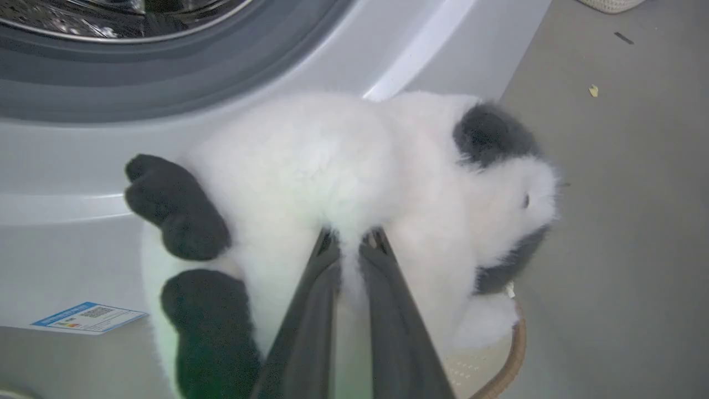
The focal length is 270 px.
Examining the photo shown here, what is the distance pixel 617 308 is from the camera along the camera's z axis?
0.400m

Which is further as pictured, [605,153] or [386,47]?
[605,153]

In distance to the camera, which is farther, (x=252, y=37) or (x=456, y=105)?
(x=252, y=37)

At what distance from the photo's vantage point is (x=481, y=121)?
0.132m

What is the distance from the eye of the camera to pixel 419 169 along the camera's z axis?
0.113m

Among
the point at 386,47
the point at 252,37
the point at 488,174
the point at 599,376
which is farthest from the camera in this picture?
the point at 599,376

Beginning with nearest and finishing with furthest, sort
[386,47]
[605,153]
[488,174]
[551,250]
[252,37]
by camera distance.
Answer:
[488,174] < [252,37] < [386,47] < [551,250] < [605,153]

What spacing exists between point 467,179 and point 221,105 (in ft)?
0.585

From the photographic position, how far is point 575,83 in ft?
2.179

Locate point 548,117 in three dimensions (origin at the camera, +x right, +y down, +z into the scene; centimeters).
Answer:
(45.0, -17.1, 60.7)

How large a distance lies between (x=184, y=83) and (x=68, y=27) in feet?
0.364

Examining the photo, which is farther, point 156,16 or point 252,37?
point 156,16

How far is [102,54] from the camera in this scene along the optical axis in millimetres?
181

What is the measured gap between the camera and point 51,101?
0.150 meters

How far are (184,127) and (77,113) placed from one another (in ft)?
0.196

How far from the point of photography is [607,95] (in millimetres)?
644

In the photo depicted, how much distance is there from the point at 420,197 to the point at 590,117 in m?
0.745

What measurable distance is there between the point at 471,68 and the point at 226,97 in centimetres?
22.0

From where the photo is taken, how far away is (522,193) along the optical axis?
0.130 m

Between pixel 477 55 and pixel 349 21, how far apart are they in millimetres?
127

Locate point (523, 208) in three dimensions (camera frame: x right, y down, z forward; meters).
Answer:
(0.084, 0.008, 0.131)

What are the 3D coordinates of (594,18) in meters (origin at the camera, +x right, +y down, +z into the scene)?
(0.786, -0.563, 0.825)

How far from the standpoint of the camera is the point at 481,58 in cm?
24.8
